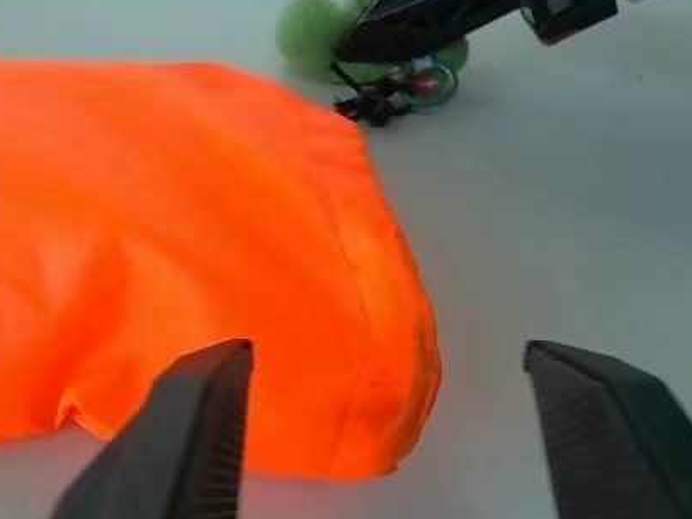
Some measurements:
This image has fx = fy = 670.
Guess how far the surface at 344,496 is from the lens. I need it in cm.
approximately 13.4 cm
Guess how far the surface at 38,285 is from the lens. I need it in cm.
approximately 14.5 cm
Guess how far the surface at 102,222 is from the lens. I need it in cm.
approximately 15.4 cm
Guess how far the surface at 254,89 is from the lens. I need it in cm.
approximately 20.3 cm
